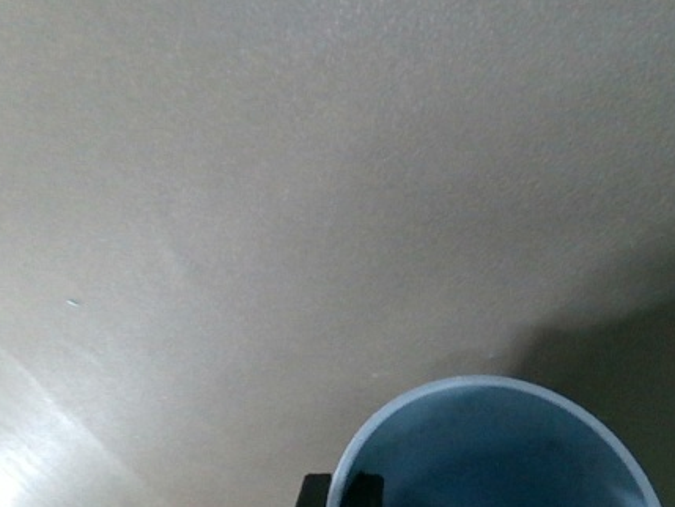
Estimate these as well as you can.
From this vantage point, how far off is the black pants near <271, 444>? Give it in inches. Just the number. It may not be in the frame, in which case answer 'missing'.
missing
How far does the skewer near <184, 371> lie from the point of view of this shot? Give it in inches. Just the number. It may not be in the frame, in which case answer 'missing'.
missing
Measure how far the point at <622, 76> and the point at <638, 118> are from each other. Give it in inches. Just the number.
0.4
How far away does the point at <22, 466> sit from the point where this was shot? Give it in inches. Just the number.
23.3
